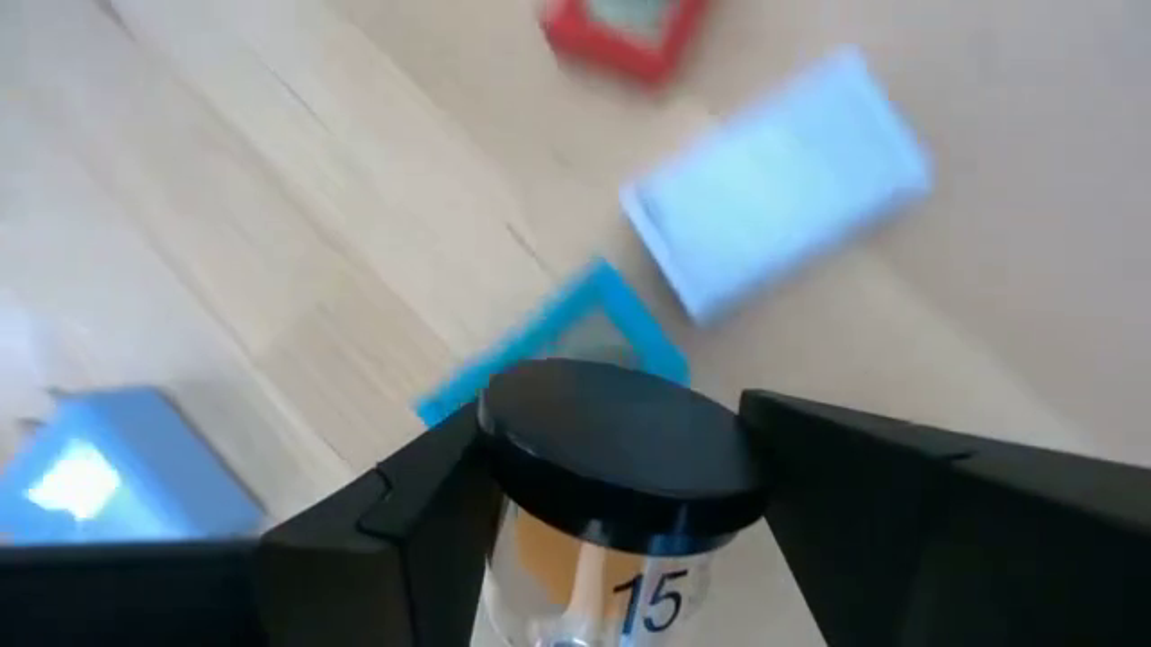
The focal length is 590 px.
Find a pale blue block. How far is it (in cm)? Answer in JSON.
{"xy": [777, 180], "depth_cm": 13.4}
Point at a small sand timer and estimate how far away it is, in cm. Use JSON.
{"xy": [610, 486], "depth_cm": 7.4}
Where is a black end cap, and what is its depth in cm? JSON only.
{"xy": [612, 437], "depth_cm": 8.7}
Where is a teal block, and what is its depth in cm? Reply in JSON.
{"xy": [549, 342], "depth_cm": 14.7}
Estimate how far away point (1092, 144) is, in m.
0.135
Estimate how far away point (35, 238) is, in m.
0.193
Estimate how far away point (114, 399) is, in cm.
16.4
